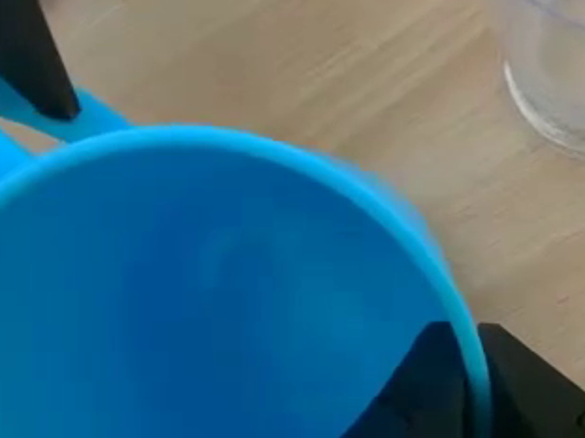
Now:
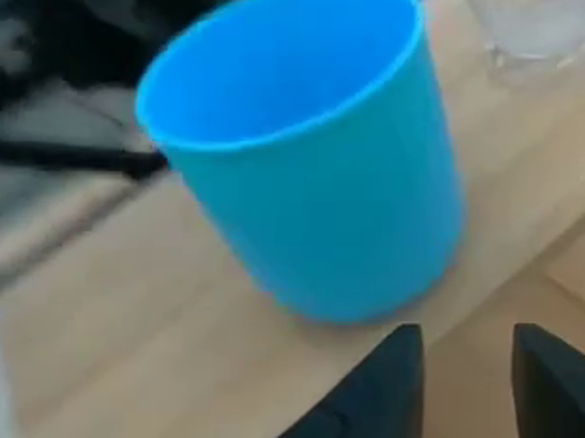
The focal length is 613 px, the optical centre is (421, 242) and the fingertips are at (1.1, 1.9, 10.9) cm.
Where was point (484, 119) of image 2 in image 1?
[479, 186]
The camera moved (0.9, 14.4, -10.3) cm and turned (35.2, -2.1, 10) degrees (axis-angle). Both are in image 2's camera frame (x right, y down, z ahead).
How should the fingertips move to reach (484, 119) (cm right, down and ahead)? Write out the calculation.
In image 1: (479, 186)
Lens distortion: small
Without the rotation = (479, 186) rotated by (-35.2, 2.1, -10) degrees = (537, 580)
Shift in y = 580 - 119 = 461 px
Pixels from centre = 580 - 242 = 338 px
Depth = (focal length × move down - pixels from centre × move ahead) / shift = (613 × 14.4 - 338 × (-10.3)) / 461 = (8827.2 - (-3481.4)) / 461 = 12308.6 / 461 = 26.7 cm
Right of the camera = (x - centre x) × depth / focal length = (484 - 421) × 26.7 / 613 = 2.7 cm
Down from the camera = (y - centre y) × depth / focal length = (119 - 242) × 26.7 / 613 = -5.4 cm
Offset = (right, down, depth) - fingertips = (2.7, -5.4, 26.7) - (1.1, 1.9, 10.9) = (1.6, -7.3, 15.8) cm
If I closed now, would that point be between the fingertips? no
